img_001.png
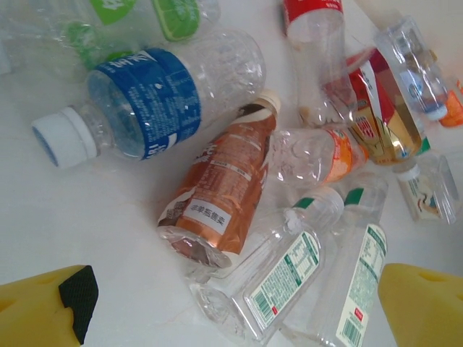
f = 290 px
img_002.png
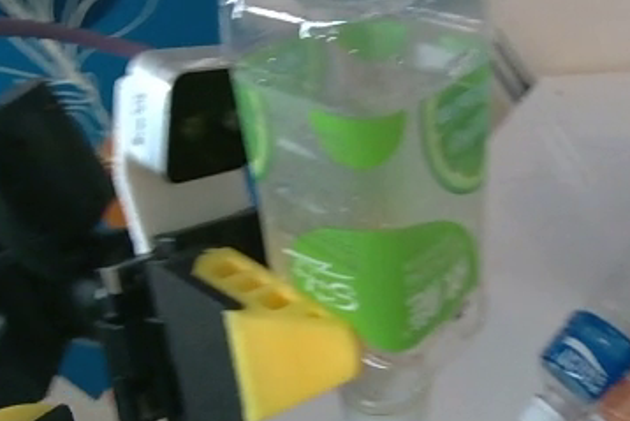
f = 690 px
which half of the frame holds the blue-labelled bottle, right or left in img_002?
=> right
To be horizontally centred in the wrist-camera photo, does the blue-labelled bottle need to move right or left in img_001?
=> right
